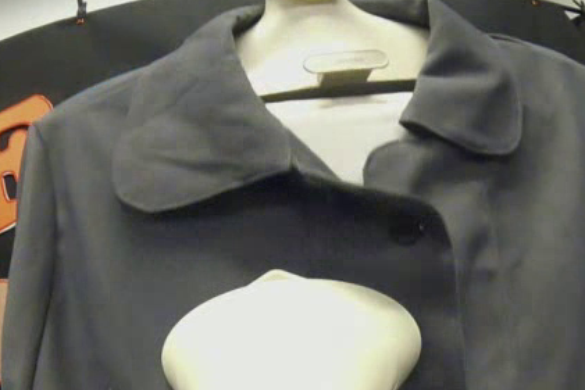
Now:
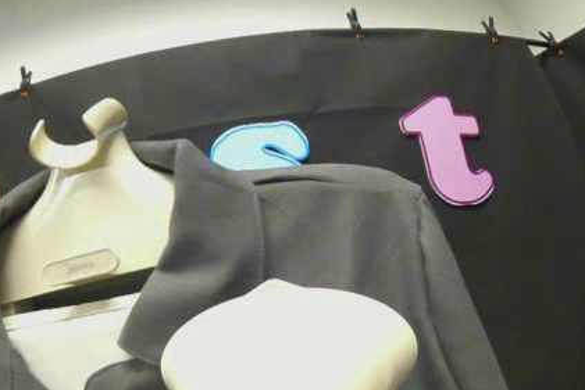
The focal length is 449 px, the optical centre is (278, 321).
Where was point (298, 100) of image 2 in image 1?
hidden
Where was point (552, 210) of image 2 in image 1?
out of view
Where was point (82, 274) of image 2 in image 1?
[350, 65]
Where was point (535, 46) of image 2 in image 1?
[570, 11]
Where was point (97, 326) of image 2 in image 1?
[374, 115]
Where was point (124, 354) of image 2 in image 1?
[409, 139]
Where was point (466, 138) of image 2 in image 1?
hidden
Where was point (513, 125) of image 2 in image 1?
hidden
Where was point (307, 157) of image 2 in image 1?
hidden
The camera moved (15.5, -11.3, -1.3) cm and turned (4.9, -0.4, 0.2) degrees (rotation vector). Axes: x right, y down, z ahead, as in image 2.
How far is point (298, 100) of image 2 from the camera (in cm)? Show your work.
In image 1: hidden, so can't triangulate
Depth ≈ 86.8 cm
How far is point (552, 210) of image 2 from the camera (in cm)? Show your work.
In image 1: out of view, so can't triangulate
Depth ≈ 91.3 cm
